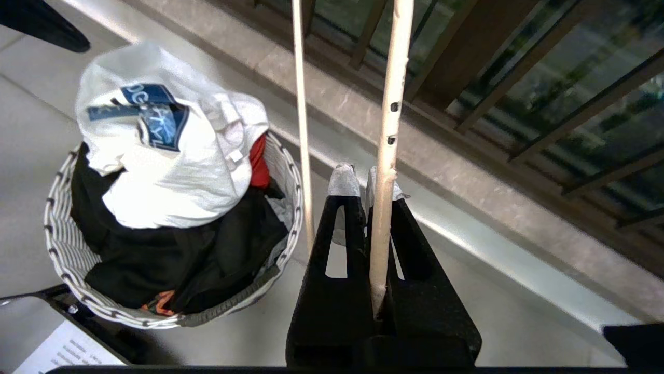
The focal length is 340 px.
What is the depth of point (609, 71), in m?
0.480
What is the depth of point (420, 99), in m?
0.672
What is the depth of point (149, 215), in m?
0.446
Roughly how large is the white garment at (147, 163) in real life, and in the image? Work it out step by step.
Physical size ≈ 24.7 cm
Edge pixels: (117, 220), (197, 71)
Size in the image = sqrt((197 - 117)^2 + (220 - 71)^2) = 169 px
